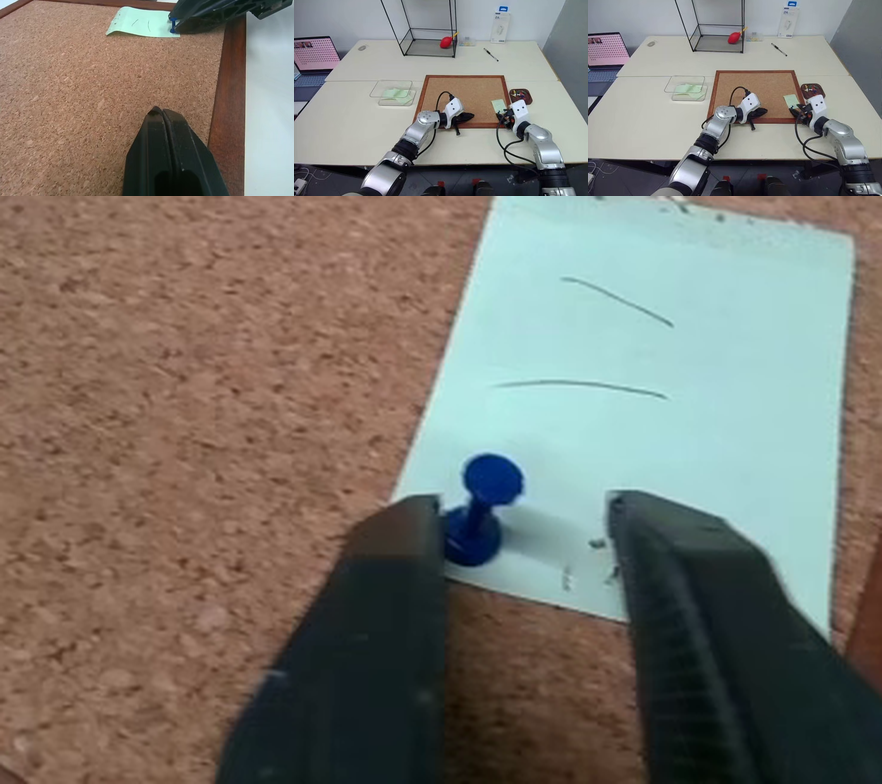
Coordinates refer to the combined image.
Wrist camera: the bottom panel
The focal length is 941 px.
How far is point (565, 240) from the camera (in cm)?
13.6
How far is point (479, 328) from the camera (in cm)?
12.7
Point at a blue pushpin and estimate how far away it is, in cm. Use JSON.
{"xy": [489, 502], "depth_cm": 9.8}
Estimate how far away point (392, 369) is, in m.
0.123
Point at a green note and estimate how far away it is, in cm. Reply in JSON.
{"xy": [685, 381], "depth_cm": 12.0}
